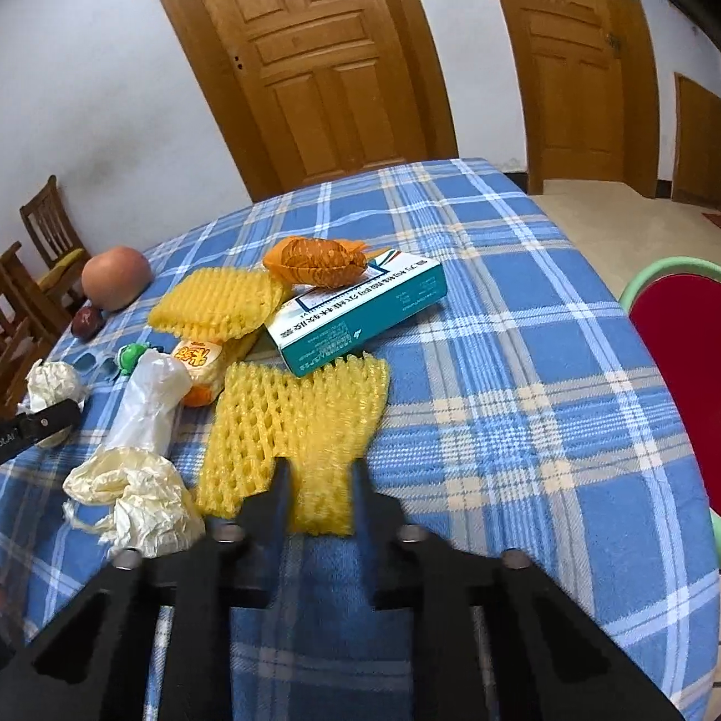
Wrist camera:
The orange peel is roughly 24 mm across.
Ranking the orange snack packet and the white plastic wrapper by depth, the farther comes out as the orange snack packet.
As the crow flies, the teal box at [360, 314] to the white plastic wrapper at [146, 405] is 106 mm.
